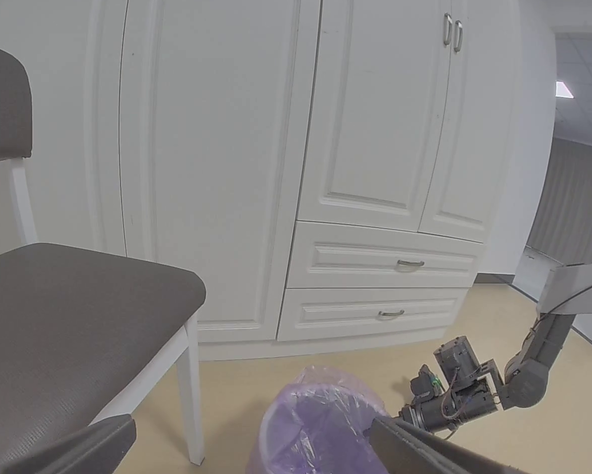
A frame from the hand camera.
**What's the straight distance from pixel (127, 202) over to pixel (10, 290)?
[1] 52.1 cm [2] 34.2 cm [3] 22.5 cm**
[2] 34.2 cm

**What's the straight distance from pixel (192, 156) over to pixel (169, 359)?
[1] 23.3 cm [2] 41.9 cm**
[2] 41.9 cm

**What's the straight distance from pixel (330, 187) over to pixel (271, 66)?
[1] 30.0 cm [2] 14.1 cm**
[1] 30.0 cm

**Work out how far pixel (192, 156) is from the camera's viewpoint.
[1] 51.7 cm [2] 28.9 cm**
[1] 51.7 cm

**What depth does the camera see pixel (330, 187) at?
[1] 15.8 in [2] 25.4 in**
[2] 25.4 in

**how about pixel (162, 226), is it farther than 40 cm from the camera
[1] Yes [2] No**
[1] Yes

